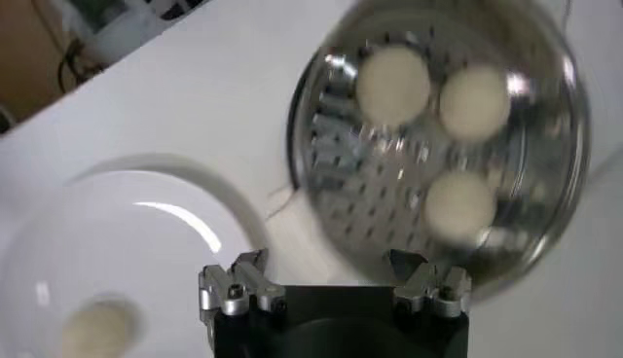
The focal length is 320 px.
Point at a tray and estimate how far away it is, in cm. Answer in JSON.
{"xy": [372, 187], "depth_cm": 34.0}
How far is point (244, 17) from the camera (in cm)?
44.6
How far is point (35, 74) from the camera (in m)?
1.053
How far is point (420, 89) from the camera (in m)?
0.320
